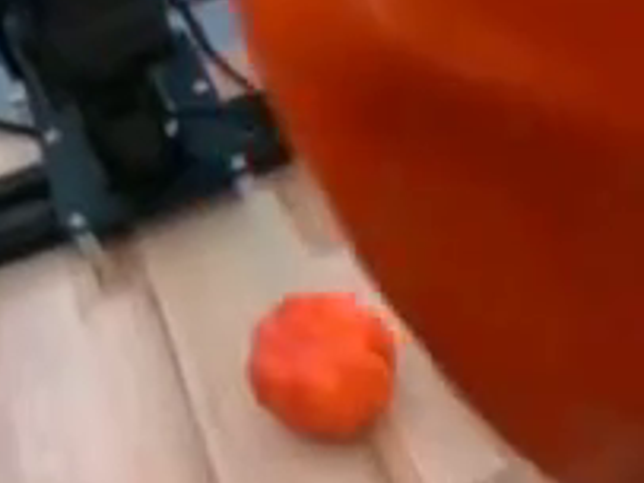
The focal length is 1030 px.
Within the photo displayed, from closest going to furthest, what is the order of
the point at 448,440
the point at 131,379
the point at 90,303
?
the point at 448,440, the point at 131,379, the point at 90,303

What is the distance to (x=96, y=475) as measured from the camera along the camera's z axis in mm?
567

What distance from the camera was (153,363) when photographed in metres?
0.621

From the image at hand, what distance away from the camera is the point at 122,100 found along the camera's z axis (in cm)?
69.5

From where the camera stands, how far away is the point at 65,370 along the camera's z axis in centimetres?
63.3

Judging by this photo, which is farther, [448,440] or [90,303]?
[90,303]

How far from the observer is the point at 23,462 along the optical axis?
0.586 m

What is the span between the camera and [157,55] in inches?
26.99

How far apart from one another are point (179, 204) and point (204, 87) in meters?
0.104

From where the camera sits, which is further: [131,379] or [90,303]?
[90,303]

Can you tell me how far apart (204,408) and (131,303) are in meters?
0.108

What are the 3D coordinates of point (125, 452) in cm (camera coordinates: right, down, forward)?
(-10.2, 11.4, 57.4)

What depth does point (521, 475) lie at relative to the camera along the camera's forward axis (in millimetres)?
498

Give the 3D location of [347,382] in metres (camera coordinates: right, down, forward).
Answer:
(0.014, 0.069, 0.510)

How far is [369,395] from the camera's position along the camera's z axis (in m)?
0.520

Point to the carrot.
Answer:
(623, 230)

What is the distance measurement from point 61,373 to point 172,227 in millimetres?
130

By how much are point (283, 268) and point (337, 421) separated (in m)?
0.161
